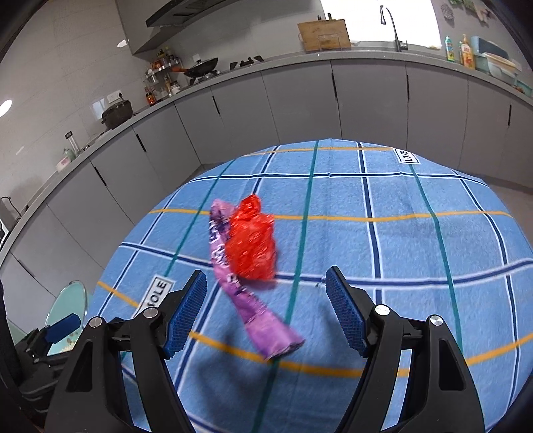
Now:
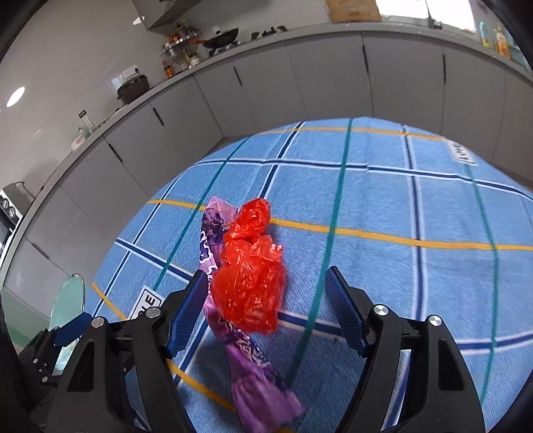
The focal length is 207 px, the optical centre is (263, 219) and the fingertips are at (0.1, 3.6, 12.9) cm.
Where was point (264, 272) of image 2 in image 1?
[264, 232]
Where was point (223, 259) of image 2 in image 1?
[230, 235]
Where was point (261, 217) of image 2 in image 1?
[255, 206]
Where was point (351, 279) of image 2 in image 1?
[322, 247]
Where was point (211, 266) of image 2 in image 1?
[219, 245]
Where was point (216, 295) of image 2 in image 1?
[229, 254]
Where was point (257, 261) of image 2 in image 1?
[258, 225]
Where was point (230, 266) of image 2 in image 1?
[238, 234]
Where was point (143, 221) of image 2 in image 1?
[148, 227]
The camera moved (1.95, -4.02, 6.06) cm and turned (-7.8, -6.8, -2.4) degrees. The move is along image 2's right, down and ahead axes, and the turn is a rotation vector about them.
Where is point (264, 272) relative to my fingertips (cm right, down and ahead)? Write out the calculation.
Match in image 1: (264, 232)
Lens distortion: small
With the camera's turn undone = (264, 232) rotated by (7.8, 6.8, 2.4) degrees = (289, 204)
Parallax in y = 204 - 272 = -68 px
Pixels from centre = 204 - 219 = -15 px
Depth = (focal length × move down - pixels from centre × move ahead) / parallax = (207 × (-4.02) - (-15) × 6.06) / (-68) = (-832.14 - (-90.9)) / (-68) = -741.24 / (-68) = 10.9 cm
Right of the camera = (x - centre x) × depth / focal length = (264 - 263) × 10.9 / 207 = 0.1 cm
Down from the camera = (y - centre y) × depth / focal length = (272 - 219) × 10.9 / 207 = 2.8 cm
Offset = (right, down, depth) - fingertips = (0.1, 2.8, 10.9) - (0.1, 3.6, 12.9) = (0.0, -0.8, -2.0) cm
Would the fingertips close on that exact spot? maybe
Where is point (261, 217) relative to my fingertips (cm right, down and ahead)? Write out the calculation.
Match in image 1: (255, 206)
Lens distortion: small
With the camera's turn undone = (255, 206) rotated by (7.8, 6.8, 2.4) degrees = (281, 177)
Parallax in y = 177 - 217 = -40 px
Pixels from centre = 177 - 219 = -42 px
Depth = (focal length × move down - pixels from centre × move ahead) / parallax = (207 × (-4.02) - (-42) × 6.06) / (-40) = (-832.14 - (-254.52)) / (-40) = -577.62 / (-40) = 14.4 cm
Right of the camera = (x - centre x) × depth / focal length = (261 - 263) × 14.4 / 207 = -0.1 cm
Down from the camera = (y - centre y) × depth / focal length = (217 - 219) × 14.4 / 207 = -0.1 cm
Offset = (right, down, depth) - fingertips = (-0.1, -0.1, 14.4) - (0.1, 3.6, 12.9) = (-0.2, -3.7, 1.5) cm
Would the fingertips close on that exact spot? no
